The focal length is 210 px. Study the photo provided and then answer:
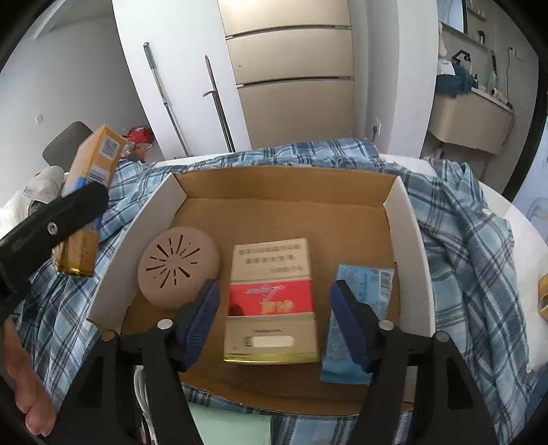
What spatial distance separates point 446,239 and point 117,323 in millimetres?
300

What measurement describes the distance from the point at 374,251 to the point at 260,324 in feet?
0.367

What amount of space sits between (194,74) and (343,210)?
4.911 ft

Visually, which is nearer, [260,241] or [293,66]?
[260,241]

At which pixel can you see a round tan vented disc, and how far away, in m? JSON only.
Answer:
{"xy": [178, 269], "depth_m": 0.159}

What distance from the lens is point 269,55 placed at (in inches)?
25.64

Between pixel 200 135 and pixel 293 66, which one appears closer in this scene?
pixel 293 66

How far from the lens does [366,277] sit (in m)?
0.125

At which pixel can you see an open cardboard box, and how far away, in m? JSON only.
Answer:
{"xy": [284, 219], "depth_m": 0.198}

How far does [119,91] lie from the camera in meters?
1.837

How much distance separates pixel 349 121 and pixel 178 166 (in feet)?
2.814

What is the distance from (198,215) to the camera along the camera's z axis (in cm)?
21.7

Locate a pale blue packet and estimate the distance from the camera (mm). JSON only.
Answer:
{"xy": [363, 284], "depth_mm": 121}

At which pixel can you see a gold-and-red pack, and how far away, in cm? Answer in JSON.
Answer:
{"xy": [271, 301], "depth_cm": 12.7}

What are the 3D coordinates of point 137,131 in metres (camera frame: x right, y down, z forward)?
(-1.771, -1.266, 2.114)

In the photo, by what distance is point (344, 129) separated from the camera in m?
0.893

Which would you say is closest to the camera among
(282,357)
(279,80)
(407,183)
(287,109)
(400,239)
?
(282,357)

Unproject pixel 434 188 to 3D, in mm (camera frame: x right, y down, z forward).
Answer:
(159, -39, 161)

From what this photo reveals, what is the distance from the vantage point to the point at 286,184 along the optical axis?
0.654ft

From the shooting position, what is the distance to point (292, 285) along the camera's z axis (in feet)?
0.435

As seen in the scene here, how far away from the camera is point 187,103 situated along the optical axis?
1.260 meters
